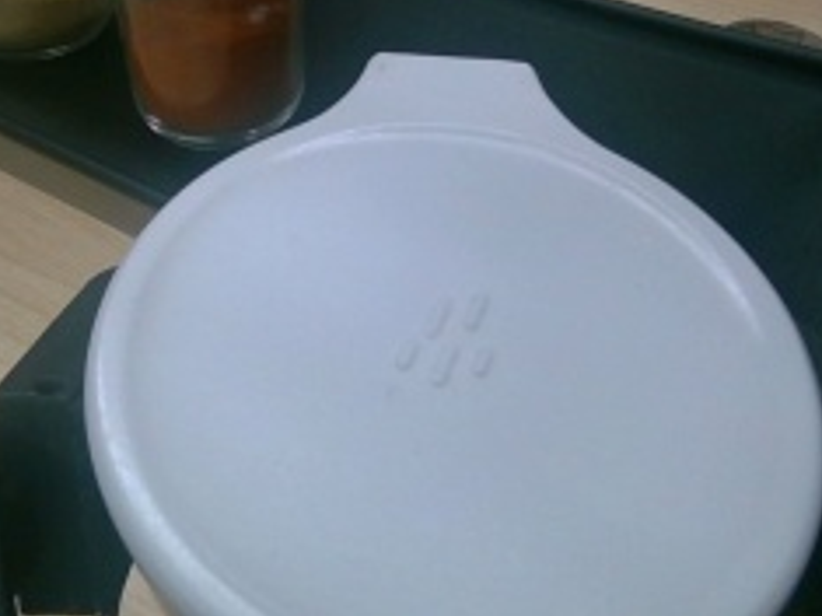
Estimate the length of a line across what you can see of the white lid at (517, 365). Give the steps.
Physical span ≈ 7.0 cm
Endpoints: (89, 365), (809, 365)
Span in the image = 809 - 89 = 720 px
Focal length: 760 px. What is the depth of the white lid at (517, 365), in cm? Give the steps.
Depth = focal length × physical span / span in the image = 760 × 7.0 / 720 = 7.4 cm
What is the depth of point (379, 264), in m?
0.081
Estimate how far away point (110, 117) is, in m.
0.310
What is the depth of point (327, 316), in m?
0.077
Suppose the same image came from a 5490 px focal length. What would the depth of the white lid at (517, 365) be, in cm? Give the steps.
Depth = focal length × physical span / span in the image = 5490 × 7.0 / 720 = 53.4 cm
